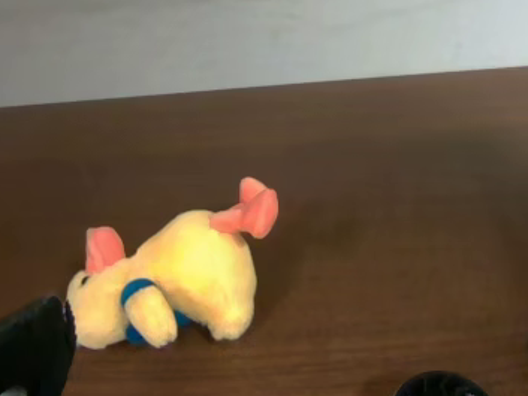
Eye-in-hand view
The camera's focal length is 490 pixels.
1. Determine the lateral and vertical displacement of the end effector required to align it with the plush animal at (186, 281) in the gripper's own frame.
left: 0.069 metres, down: 0.122 metres
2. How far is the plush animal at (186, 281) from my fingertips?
0.205 metres
